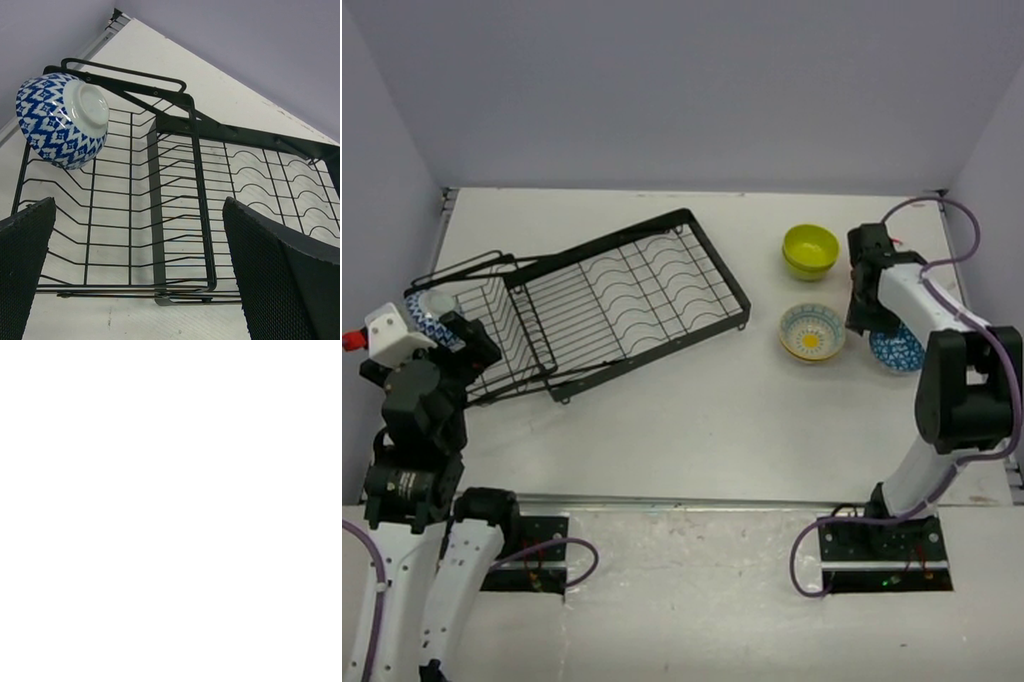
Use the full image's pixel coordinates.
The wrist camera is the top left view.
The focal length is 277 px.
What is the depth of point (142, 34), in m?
0.636
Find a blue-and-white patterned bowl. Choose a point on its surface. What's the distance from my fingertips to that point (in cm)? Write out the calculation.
Where the fingertips would meet: pixel (136, 217), depth ≈ 14.8 cm
Blue-and-white patterned bowl: pixel (62, 120), depth ≈ 27.5 cm
Ahead = object depth − fingertip depth = 27.5 − 14.8 = 12.7 cm
Right of the fingertips ≈ -8.0 cm
Down from the fingertips ≈ -7.6 cm
Total distance = √(ahead² + right² + down²) = √(12.7² + (-8.0)² + (-7.6)²) = 16.8 cm
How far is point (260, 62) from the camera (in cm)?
62.2
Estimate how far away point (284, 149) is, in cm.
55.3
